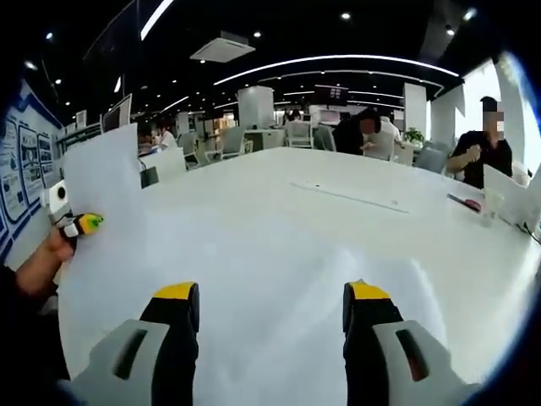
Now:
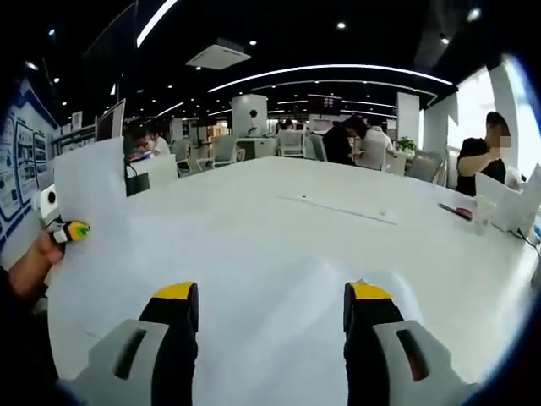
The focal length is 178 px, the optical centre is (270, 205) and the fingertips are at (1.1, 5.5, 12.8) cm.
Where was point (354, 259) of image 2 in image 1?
[370, 248]
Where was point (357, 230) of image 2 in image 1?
[372, 217]
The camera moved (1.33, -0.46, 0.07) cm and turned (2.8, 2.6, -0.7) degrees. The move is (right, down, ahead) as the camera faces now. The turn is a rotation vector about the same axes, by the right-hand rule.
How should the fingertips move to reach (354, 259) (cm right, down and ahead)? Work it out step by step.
Match in image 1: (370, 248)
Lens distortion: too large to triangulate
Depth by eye ~ 22.2 cm
Right of the camera ~ 11.7 cm
Down from the camera ~ 7.6 cm
From the fingertips = (right, down, depth) - fingertips = (11.7, 7.6, 22.2) - (1.1, 5.5, 12.8) = (10.6, 2.1, 9.4) cm
Between the fingers? no
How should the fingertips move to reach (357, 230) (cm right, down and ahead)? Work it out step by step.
Match in image 1: (372, 217)
Lens distortion: too large to triangulate
Depth by eye ~ 29.3 cm
Right of the camera ~ 15.6 cm
Down from the camera ~ 4.6 cm
From the fingertips = (right, down, depth) - fingertips = (15.6, 4.6, 29.3) - (1.1, 5.5, 12.8) = (14.5, -0.9, 16.5) cm
Between the fingers? no
